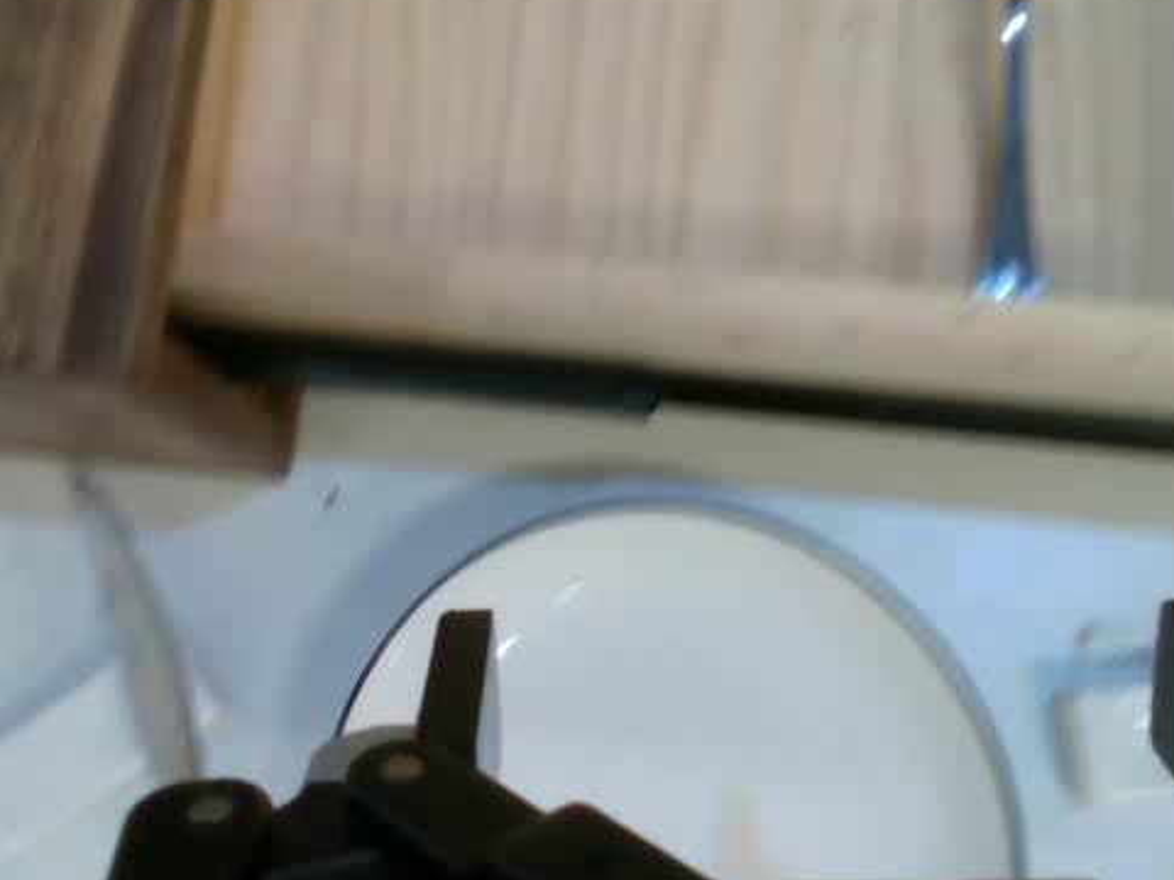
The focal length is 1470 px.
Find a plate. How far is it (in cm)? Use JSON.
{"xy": [717, 685], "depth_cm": 42.0}
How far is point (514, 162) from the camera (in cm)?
44.2
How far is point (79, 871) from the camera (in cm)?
42.6
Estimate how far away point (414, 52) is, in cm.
45.0
